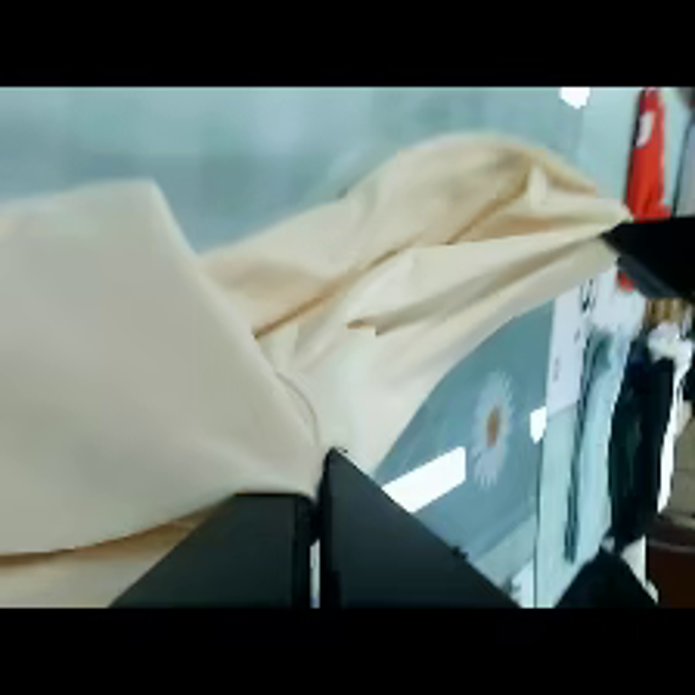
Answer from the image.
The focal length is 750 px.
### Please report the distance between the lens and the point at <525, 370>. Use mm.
837

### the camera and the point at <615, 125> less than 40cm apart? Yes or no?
no

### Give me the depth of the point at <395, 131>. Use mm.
524

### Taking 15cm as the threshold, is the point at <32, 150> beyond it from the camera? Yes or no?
yes

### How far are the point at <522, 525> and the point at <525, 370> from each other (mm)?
185

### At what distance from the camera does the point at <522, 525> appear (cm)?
87

